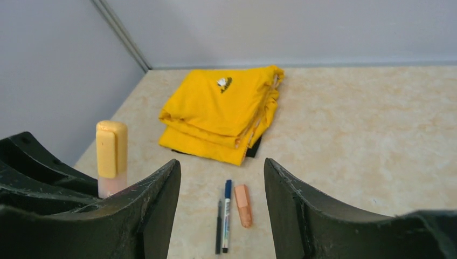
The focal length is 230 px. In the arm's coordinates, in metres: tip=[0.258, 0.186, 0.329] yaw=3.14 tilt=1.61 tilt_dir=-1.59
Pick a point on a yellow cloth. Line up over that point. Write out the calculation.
Yellow cloth: at (219, 109)
Where the gripper would land: below the picture
Offset right in the picture ~ -0.101 m
Offset up in the picture ~ 0.356 m
Picture right, in the arm's axes = (cos(yaw), sin(yaw)) = (cos(3.14), sin(3.14)) = (-1.000, 0.002)
Picture up, in the arm's axes = (-sin(yaw), cos(yaw)) = (-0.002, -1.000)
Move = offset right * picture right + offset up * picture up = -0.101 * (-1.000, 0.002) + 0.356 * (-0.002, -1.000) = (0.100, -0.356) m
Target = tip + move = (0.258, 0.186) + (0.100, -0.356) = (0.358, -0.170) m
Distance to move = sqrt(0.100**2 + (-0.356)**2) = 0.370 m
Lined up before moving (within 0.02 m)? 0.370 >= 0.02, so no
